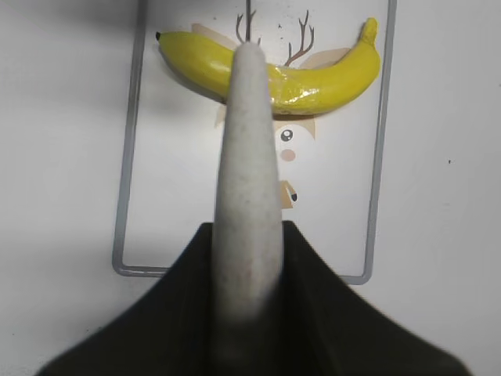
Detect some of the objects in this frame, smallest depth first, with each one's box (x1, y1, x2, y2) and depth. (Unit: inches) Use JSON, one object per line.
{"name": "yellow banana", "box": [157, 18, 380, 115], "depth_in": 11.4}
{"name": "white tray", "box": [113, 0, 396, 284], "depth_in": 13.3}

